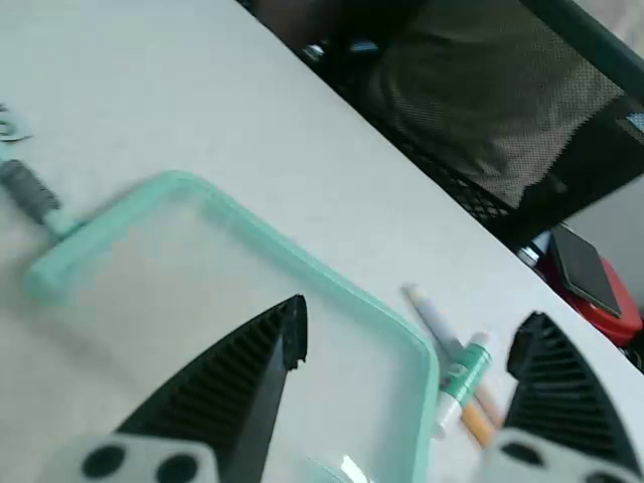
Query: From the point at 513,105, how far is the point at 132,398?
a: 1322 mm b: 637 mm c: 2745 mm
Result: b
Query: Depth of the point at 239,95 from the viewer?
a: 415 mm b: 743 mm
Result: a
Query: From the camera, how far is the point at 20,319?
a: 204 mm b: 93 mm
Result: a
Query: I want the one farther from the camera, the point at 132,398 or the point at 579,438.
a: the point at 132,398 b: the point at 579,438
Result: a
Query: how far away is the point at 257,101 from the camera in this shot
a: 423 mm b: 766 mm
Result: a
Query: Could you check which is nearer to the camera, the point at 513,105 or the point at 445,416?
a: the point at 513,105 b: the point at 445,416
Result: b
